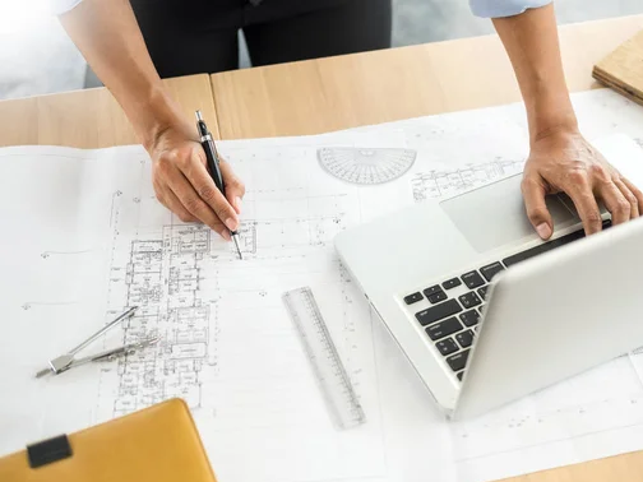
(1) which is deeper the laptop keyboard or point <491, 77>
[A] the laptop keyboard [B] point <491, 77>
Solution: [B]
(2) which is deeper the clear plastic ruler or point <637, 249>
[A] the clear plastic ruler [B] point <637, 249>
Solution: [A]
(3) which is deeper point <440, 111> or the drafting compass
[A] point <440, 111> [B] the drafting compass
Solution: [A]
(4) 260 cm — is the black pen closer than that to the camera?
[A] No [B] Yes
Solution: [B]
